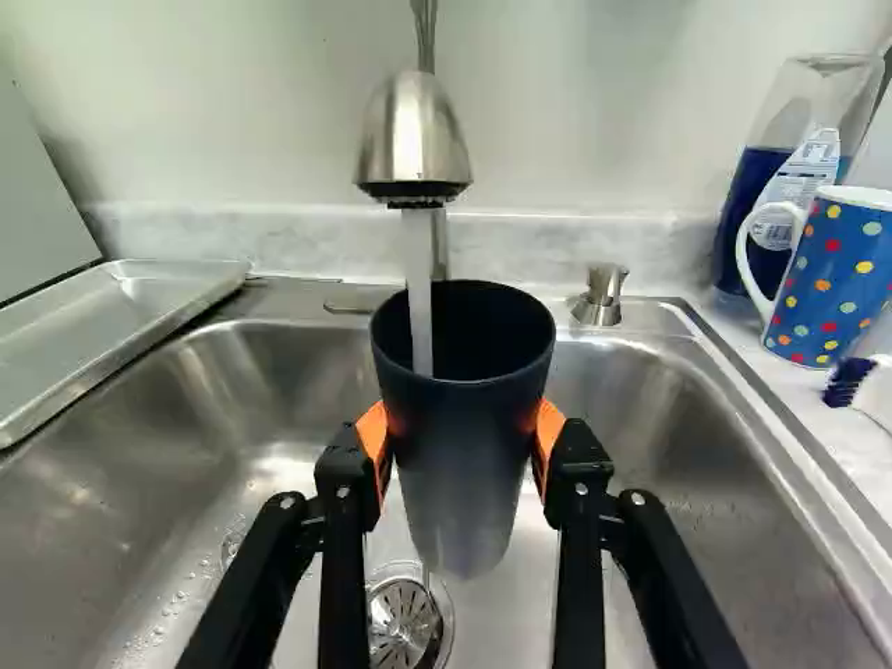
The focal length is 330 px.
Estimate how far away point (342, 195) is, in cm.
44.1
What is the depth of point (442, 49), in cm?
34.7
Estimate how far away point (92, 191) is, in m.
0.472
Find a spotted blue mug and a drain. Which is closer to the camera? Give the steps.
Spotted blue mug: at (834, 289), depth: about 26.2 cm
Drain: at (410, 616), depth: about 32.9 cm
Compare the depths: 26.2 < 32.9
Closer to the camera: spotted blue mug
